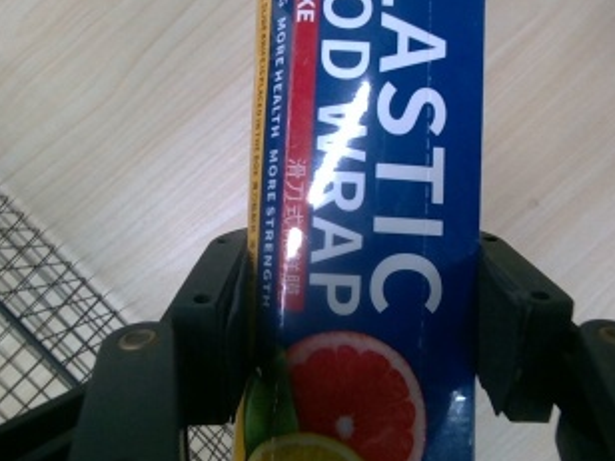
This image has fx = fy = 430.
Quick check: how far is the point at <190, 298> from the plastic wrap box at <378, 194>? Give it in inches.
1.6in

What's the z-distance of the plastic wrap box at <378, 194> from the camera? Give it in inches.
3.4in

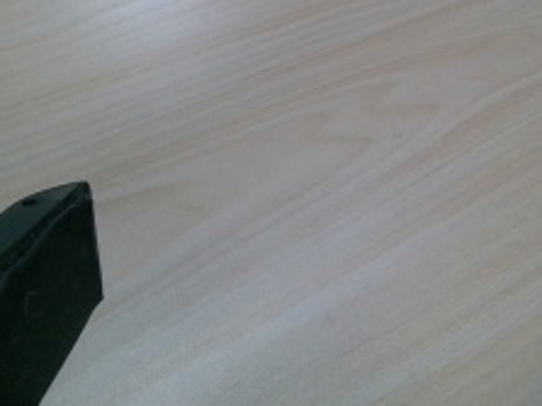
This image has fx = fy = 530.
Quick check: how far is the point at <164, 263> from the point at <499, 378>? Give it in inches.
5.2in

What's the z-distance of the point at <164, 263> from the camera? Give it in inches.
8.1in

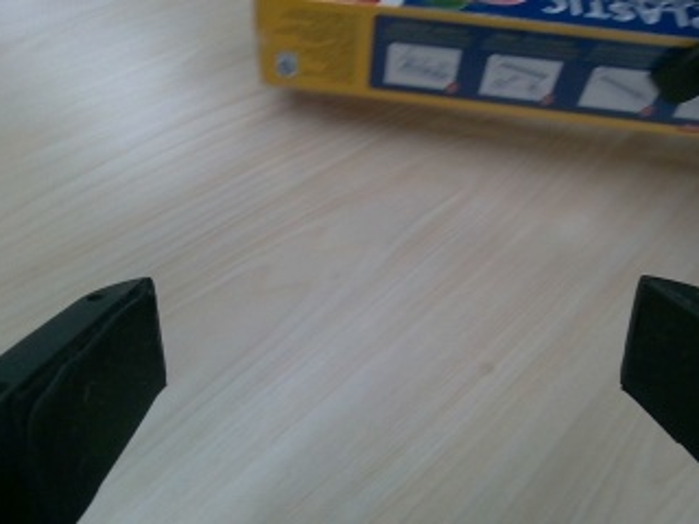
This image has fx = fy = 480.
Quick check: how far is the food wrap box at <540, 66> from the point at <38, 247>? Give it in inches.
10.8in

What's the z-distance of the food wrap box at <540, 66> from the camera? Give it in inches.
9.9in

